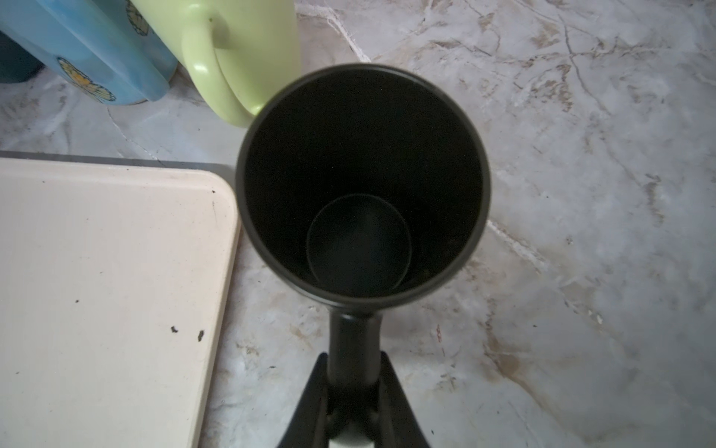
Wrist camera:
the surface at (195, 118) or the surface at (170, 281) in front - the surface at (170, 281)
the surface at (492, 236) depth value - 17.1 centimeters
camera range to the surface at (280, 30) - 13.9 centimeters
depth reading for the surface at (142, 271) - 17.1 centimeters
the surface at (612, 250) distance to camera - 16.5 centimeters
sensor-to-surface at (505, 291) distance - 16.1 centimeters
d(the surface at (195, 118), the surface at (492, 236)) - 24.3 centimeters
